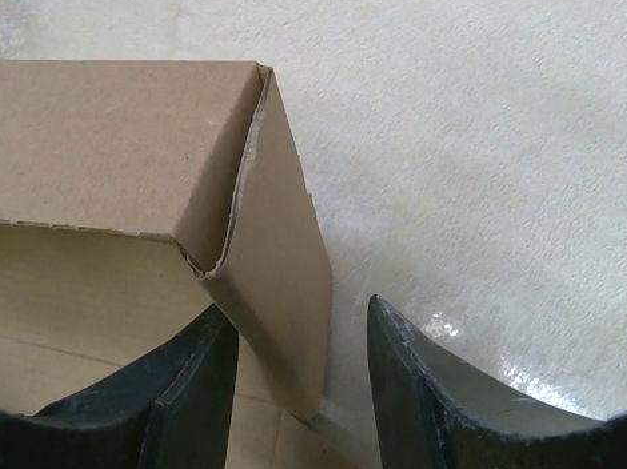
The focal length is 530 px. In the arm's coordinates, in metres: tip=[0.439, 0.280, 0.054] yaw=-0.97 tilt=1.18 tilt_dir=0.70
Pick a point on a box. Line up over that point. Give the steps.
Box: pixel (66, 205)
Where the gripper would land: (301, 309)
Error right in the picture ~ -0.024 m
Error up in the picture ~ 0.008 m
Picture right, in the arm's axes = (cos(yaw), sin(yaw)) = (cos(-0.97), sin(-0.97)) = (0.565, -0.825)
Picture up, in the arm's axes = (-sin(yaw), cos(yaw)) = (0.825, 0.565)
Move = error right * picture right + error up * picture up = -0.024 * (0.565, -0.825) + 0.008 * (0.825, 0.565) = (-0.007, 0.024) m
Target = tip + move = (0.439, 0.280) + (-0.007, 0.024) = (0.432, 0.304) m
Distance to move = sqrt((-0.007)**2 + 0.024**2) = 0.025 m
Lined up before moving (within 0.02 m)? 0.025 >= 0.02, so no
